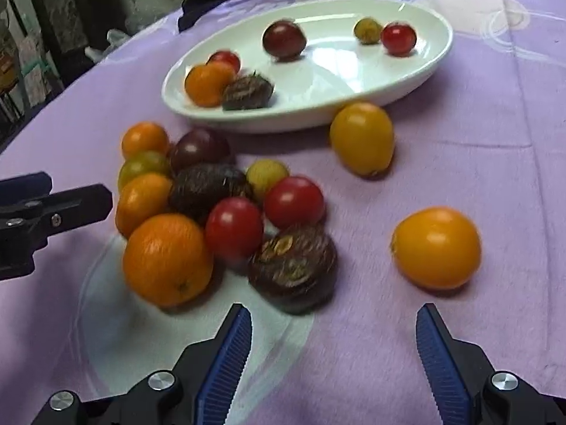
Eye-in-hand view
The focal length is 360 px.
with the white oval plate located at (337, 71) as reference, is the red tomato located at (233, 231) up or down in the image down
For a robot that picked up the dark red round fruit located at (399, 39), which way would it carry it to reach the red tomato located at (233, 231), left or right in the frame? left
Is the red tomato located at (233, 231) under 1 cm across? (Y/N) N
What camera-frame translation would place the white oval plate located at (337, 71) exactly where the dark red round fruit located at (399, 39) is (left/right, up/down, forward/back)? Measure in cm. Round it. right 5 cm, up 3 cm, back 1 cm
